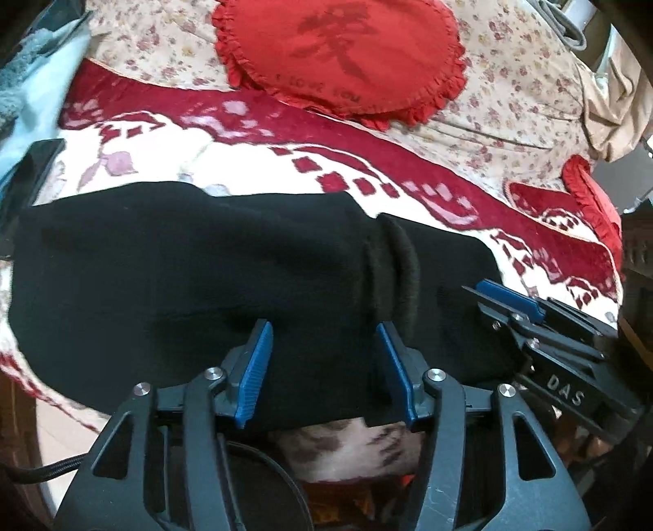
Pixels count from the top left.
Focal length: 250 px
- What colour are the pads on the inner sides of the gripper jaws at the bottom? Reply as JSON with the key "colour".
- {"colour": "blue"}
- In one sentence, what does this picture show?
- It shows robotic grippers positioned around a dark cloth laid out on a bed with patterned bedding.
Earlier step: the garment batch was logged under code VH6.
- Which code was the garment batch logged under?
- VH6
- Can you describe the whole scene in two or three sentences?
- A piece of black fabric lies on a patterned blanket spread over a bed, with a ruffled cushion near the top. Dark gripper jaws with blue pads reach in from the bottom and the right. Light floral bedding shows behind the blanket.
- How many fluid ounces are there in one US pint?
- One US pint contains 16 US fluid ounces.
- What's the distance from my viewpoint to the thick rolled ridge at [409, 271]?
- The camera is 5.7 inches from the thick rolled ridge at [409, 271].
